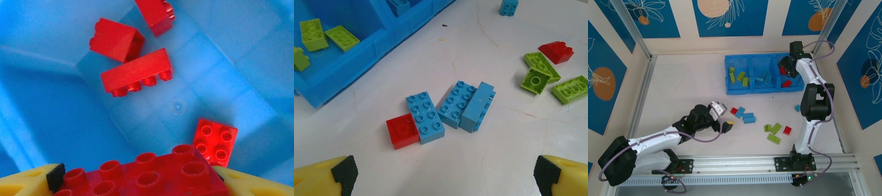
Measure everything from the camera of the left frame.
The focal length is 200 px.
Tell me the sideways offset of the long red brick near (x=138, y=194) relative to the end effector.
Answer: right 1 mm
